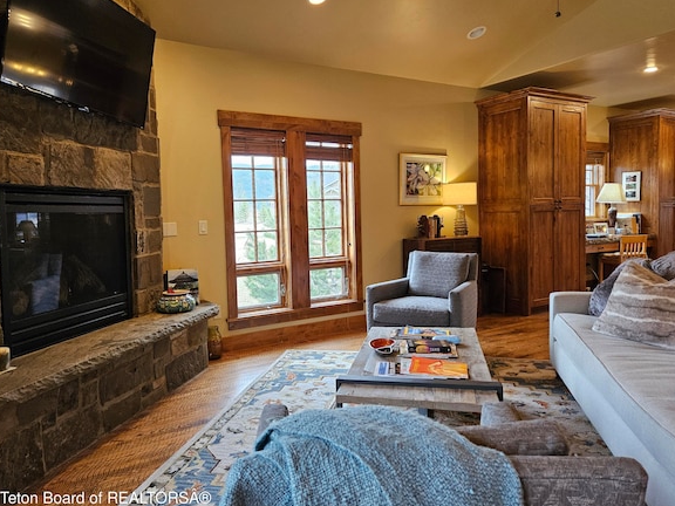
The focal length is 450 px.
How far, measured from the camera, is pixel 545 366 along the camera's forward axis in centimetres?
345

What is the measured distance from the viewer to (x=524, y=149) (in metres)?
4.83

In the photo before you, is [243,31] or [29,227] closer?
[29,227]

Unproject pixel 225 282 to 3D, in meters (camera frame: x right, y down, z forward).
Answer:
(-1.02, 0.27, 4.02)

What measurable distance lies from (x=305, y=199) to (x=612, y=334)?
2775mm

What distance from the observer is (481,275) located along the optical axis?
521cm

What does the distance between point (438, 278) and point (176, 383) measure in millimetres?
2285

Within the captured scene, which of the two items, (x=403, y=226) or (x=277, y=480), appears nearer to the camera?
(x=277, y=480)

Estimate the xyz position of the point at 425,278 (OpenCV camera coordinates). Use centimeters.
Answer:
(78, 22, 400)

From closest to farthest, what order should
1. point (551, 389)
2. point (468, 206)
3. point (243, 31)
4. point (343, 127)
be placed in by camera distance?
point (551, 389)
point (243, 31)
point (343, 127)
point (468, 206)

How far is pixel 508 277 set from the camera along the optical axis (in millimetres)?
5121

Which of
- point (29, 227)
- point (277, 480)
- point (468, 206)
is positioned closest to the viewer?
point (277, 480)

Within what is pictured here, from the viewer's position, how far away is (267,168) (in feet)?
13.9

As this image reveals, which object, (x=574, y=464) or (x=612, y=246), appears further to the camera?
(x=612, y=246)

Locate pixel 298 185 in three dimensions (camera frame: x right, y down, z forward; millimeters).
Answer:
(-384, -655, 4303)

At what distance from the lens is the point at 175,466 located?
2.12 meters

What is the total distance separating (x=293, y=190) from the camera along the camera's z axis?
4.28m

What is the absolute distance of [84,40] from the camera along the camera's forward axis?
8.00 feet

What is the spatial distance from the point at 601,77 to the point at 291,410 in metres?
4.99

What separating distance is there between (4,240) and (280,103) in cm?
263

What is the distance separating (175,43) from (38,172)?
72.3 inches

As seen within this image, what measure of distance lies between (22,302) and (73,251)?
47 centimetres

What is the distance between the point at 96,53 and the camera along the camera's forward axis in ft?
8.33
